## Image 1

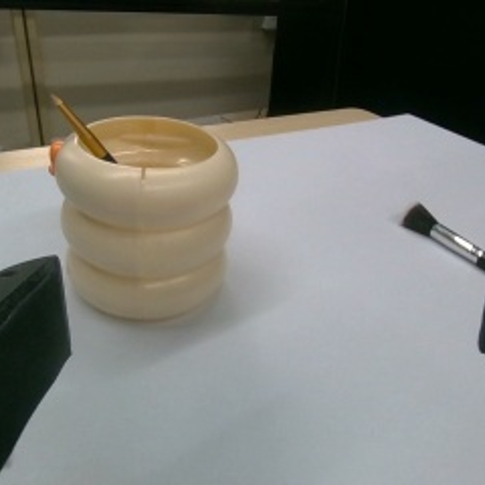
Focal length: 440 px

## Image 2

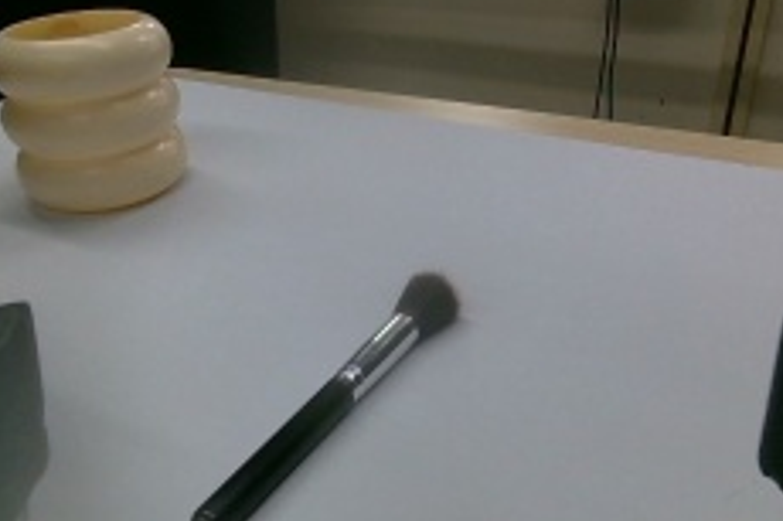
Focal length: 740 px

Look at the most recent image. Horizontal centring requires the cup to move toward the right.
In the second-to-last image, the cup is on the left.
